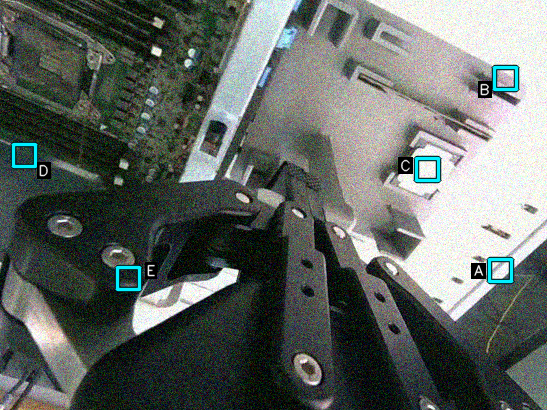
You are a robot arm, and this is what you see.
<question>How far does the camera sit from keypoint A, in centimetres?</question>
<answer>Approximately 45cm.</answer>
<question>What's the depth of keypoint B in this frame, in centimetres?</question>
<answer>Approximately 33cm.</answer>
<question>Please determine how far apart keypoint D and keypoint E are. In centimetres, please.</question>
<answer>Approximately 36cm.</answer>
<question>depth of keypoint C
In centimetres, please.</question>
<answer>Approximately 36cm.</answer>
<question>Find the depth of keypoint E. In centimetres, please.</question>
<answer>Approximately 7cm.</answer>
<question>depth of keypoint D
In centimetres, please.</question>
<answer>Approximately 35cm.</answer>
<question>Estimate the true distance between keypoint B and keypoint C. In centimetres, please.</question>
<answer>Approximately 10cm.</answer>
